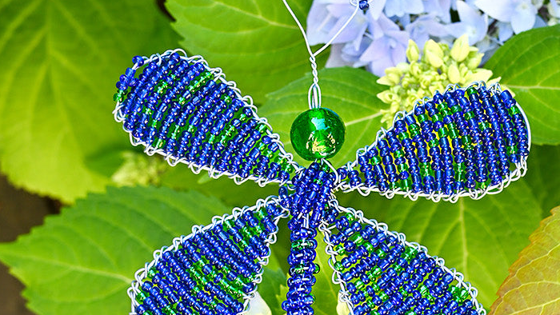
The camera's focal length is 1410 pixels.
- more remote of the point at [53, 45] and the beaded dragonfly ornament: the point at [53, 45]
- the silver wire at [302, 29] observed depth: 53.9 cm
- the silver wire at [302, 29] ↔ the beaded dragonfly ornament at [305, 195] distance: 8.7 cm
